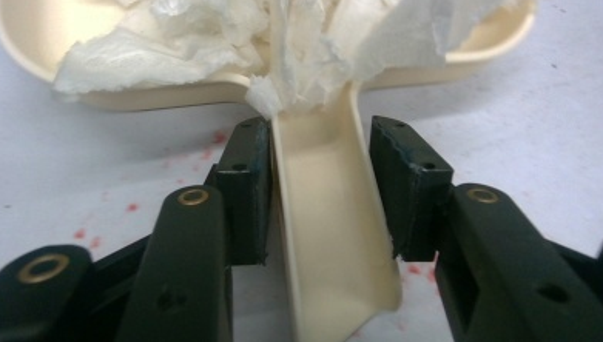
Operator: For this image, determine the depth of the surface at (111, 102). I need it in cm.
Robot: 10.2cm.
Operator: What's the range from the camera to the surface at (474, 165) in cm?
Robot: 11.7cm.
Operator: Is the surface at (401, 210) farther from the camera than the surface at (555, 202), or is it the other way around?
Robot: The surface at (555, 202).
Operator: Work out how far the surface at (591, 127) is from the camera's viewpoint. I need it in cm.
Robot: 12.7cm.
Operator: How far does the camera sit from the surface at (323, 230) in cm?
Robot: 9.3cm.
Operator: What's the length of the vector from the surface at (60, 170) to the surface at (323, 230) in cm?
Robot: 8.3cm.
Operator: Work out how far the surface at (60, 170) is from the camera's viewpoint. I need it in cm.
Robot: 10.3cm.
